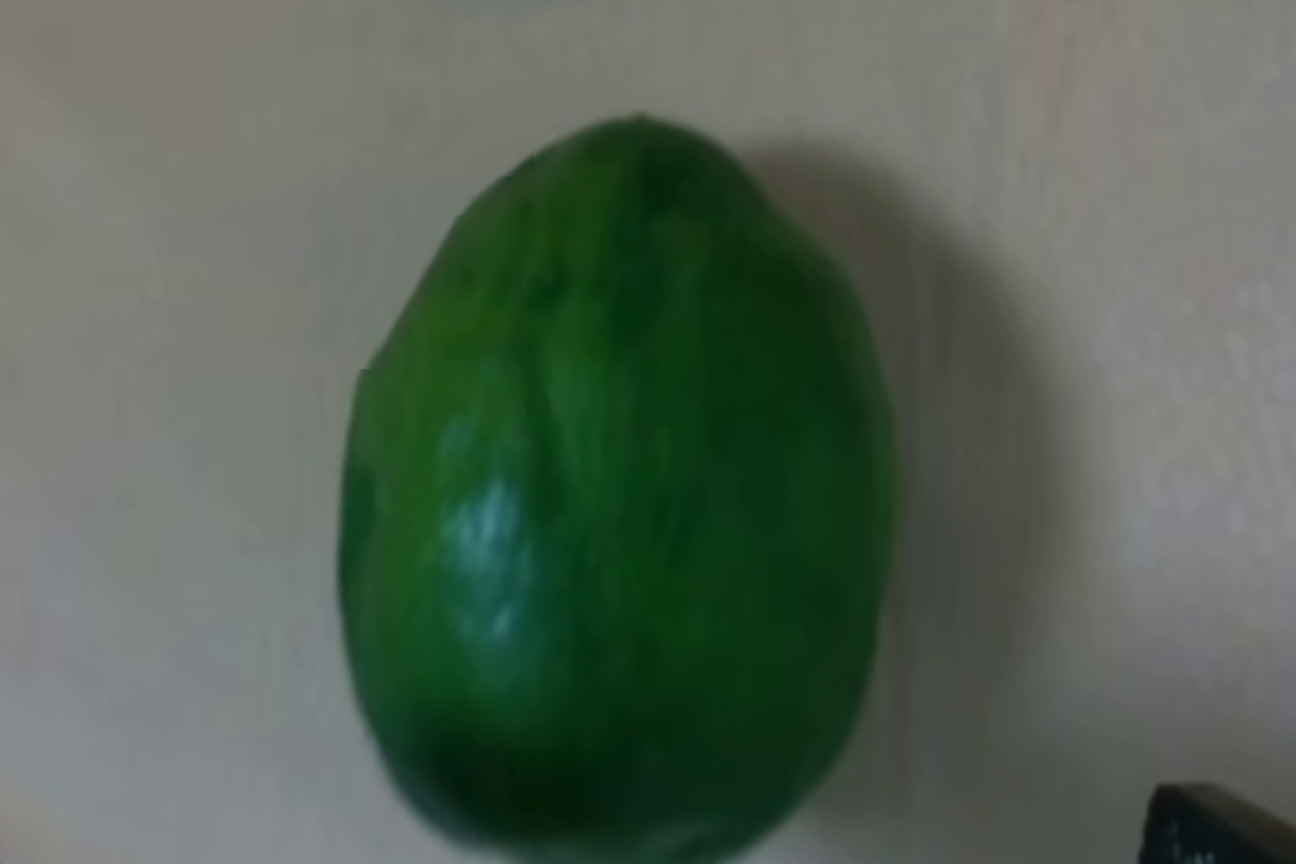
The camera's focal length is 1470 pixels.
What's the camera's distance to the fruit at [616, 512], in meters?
0.137 m.
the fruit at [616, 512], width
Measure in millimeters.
Best guess: 62 mm.
